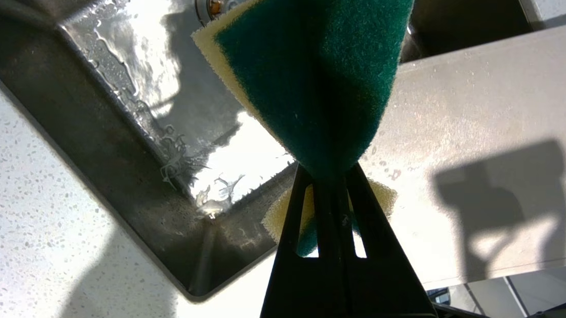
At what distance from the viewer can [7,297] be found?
332mm

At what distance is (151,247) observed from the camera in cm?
36.0

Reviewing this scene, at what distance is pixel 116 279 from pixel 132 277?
16 millimetres

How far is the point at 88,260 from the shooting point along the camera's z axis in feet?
1.108

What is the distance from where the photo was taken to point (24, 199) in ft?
1.058

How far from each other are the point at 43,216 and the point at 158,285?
0.420 feet

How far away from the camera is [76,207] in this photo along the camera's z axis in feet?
1.081

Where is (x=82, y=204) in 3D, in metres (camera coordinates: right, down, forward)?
(-0.195, 0.044, 0.330)

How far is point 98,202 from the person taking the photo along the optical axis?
1.091ft

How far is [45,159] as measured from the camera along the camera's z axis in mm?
320

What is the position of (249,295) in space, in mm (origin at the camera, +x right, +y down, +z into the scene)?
(-37, 152, 368)

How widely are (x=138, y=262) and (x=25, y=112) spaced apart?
176 mm

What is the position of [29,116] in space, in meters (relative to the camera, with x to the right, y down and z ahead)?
(-0.235, -0.039, 0.319)

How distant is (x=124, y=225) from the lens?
34.4 centimetres

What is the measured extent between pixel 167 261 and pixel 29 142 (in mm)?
175

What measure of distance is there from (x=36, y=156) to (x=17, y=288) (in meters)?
0.133

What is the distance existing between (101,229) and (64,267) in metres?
0.053

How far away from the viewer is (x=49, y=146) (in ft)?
1.049
